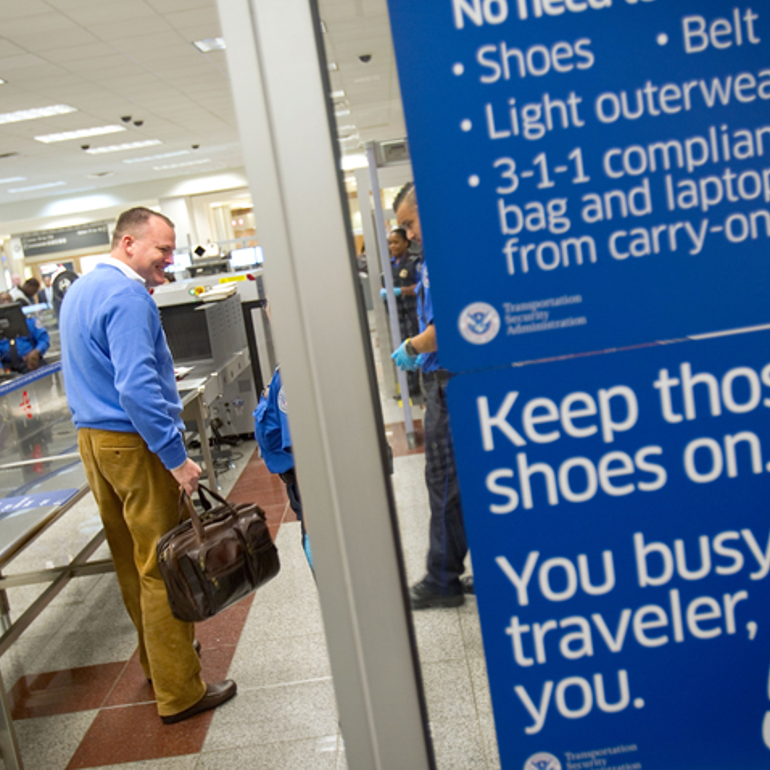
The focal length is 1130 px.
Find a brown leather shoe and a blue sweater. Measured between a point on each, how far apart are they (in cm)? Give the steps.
Brown leather shoe: pixel (206, 701), depth: about 403.4 cm
Blue sweater: pixel (120, 363), depth: about 369.4 cm
Offset across the image: about 122.7 cm
Depth offset = 403.4 - 369.4 = 34.0 cm
Straight-line distance = sqrt(offset across the image^2 + depth offset^2) = sqrt(122.7^2 + 34.0^2) = 127.3 cm
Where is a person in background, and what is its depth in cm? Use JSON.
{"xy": [137, 445], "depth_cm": 383.5}
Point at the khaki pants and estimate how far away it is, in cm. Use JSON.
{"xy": [136, 561], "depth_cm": 403.9}
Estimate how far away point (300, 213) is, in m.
1.940
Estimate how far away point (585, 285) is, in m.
1.950
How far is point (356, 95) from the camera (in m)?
1.986
